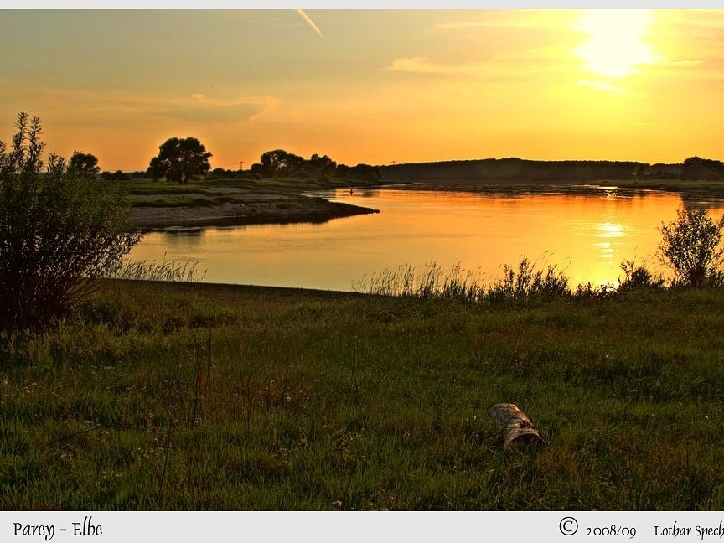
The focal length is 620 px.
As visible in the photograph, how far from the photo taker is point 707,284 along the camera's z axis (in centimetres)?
2234

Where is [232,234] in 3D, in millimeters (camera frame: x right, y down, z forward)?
(-11488, -3308, 54779)

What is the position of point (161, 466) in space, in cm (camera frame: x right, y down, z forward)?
(-197, 192, 608)

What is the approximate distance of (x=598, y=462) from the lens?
258 inches

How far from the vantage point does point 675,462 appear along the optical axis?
653cm

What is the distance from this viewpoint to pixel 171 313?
639 inches

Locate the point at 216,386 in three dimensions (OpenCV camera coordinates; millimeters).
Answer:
(-2098, 1664, 8911)

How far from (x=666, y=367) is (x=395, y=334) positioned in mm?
5449

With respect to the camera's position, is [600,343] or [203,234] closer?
[600,343]

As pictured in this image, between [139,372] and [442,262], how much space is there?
30.6 meters

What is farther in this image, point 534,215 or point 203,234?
point 534,215

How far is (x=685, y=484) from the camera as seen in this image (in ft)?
19.9

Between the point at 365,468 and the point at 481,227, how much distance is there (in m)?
58.1

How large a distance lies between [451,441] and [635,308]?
38.3 ft

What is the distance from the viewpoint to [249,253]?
42135 mm

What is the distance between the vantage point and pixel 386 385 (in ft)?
30.6

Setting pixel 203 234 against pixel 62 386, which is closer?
pixel 62 386

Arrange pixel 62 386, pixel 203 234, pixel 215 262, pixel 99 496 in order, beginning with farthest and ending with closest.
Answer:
pixel 203 234, pixel 215 262, pixel 62 386, pixel 99 496

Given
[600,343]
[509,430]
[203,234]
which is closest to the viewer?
[509,430]

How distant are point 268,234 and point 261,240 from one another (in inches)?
197

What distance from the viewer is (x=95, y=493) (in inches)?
221

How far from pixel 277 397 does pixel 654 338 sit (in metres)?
8.57

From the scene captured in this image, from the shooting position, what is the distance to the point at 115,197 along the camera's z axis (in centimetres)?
1458
